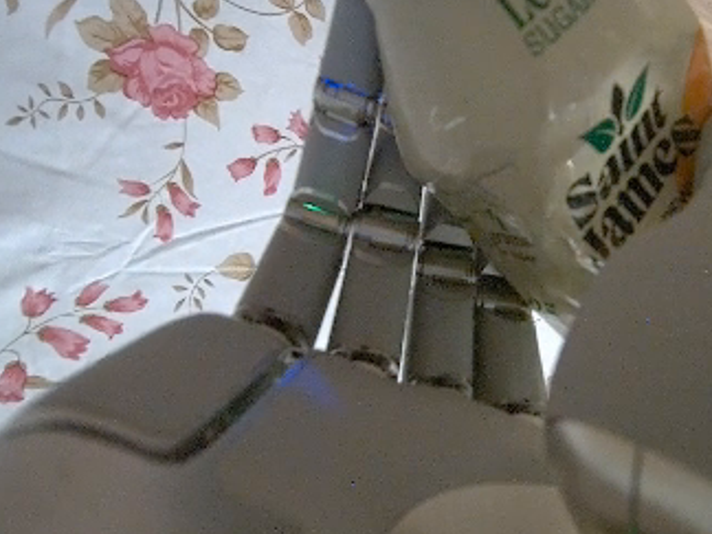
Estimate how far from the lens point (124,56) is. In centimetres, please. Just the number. 35.1
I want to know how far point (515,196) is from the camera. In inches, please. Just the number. 3.5
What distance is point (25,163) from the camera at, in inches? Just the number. 13.8
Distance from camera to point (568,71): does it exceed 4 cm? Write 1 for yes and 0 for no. 1
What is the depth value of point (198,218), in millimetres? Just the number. 380
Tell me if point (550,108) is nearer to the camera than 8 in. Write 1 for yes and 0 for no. 1
